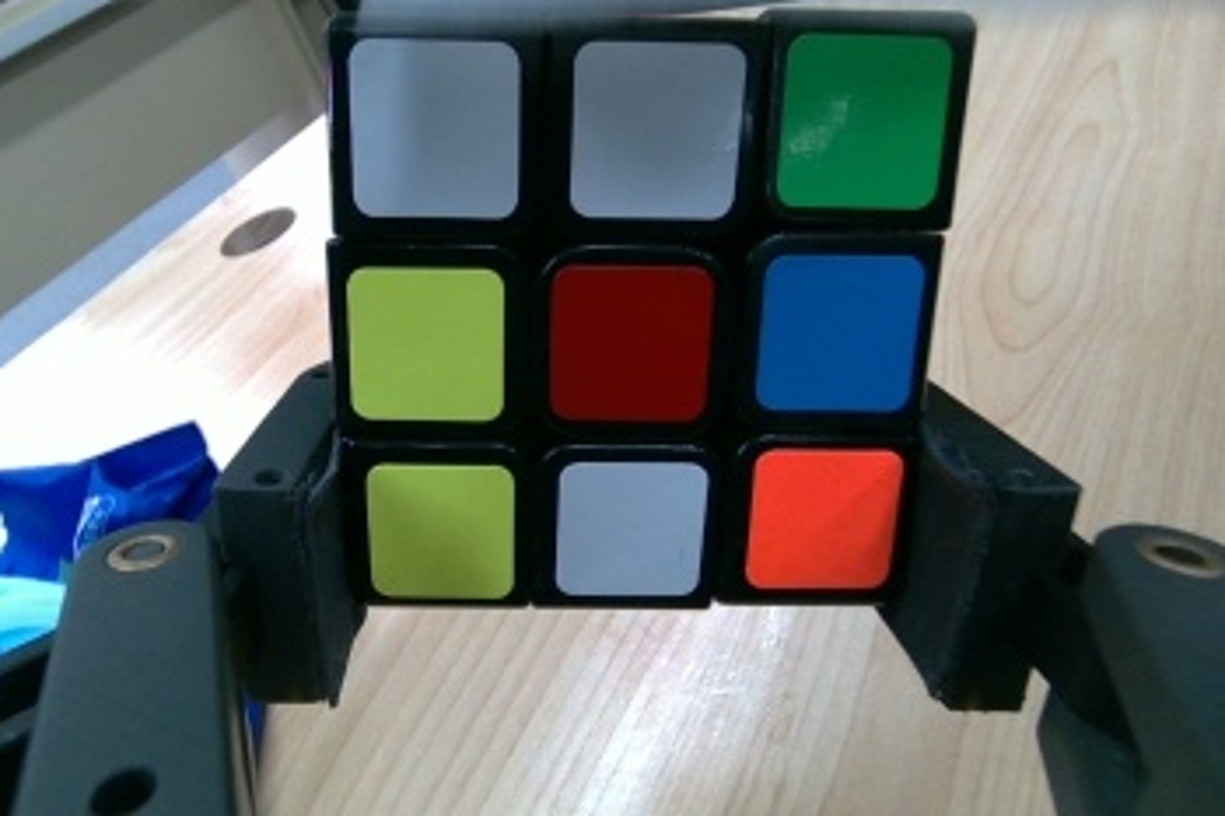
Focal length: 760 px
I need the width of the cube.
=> I'd put it at 16 mm.
